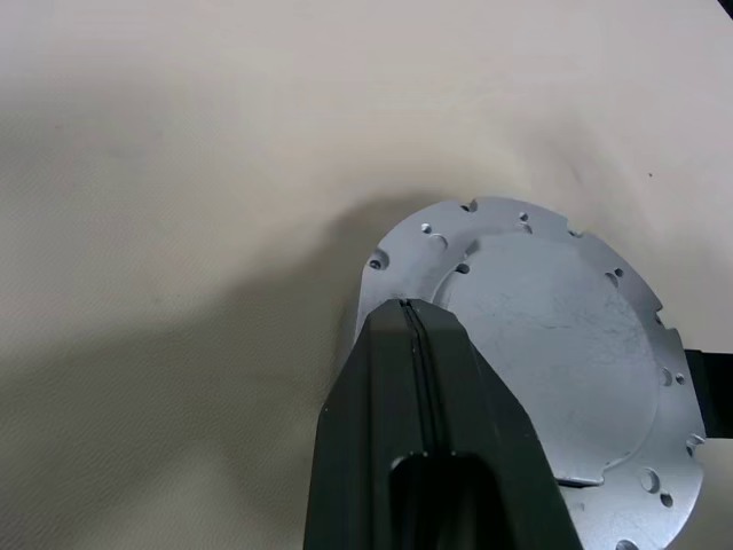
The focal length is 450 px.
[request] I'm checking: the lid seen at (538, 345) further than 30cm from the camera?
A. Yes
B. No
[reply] B
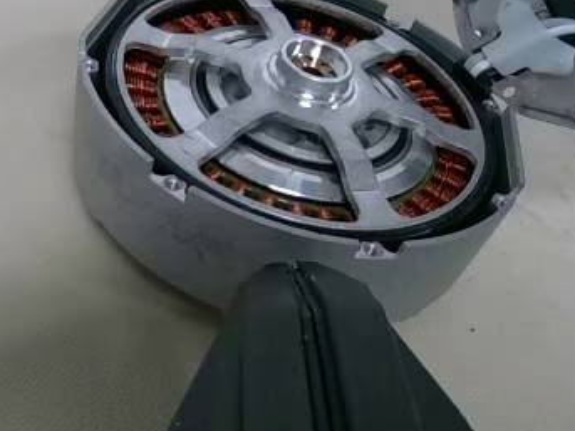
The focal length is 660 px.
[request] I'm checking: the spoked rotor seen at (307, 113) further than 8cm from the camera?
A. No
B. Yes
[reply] B
